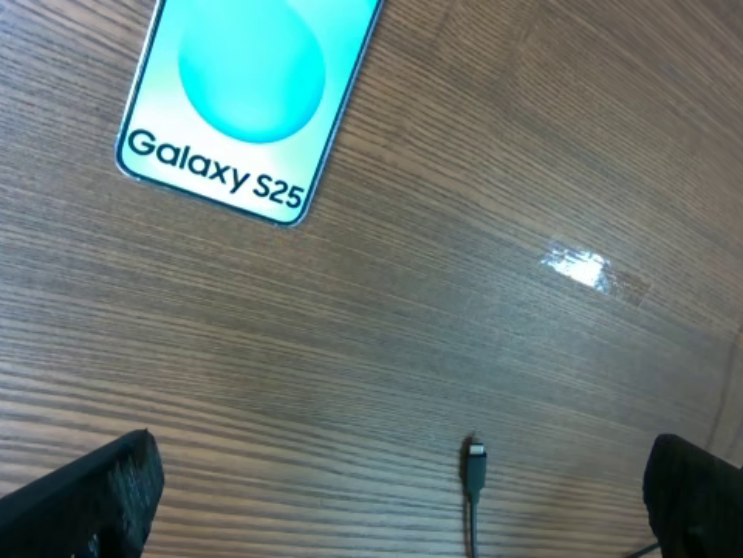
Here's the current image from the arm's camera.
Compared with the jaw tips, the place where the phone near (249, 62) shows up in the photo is higher.
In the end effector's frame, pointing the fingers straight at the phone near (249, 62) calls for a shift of 58 millimeters left and 63 millimeters up.
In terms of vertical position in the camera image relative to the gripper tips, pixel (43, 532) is further down.
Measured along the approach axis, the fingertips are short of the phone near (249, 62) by 126 millimeters.
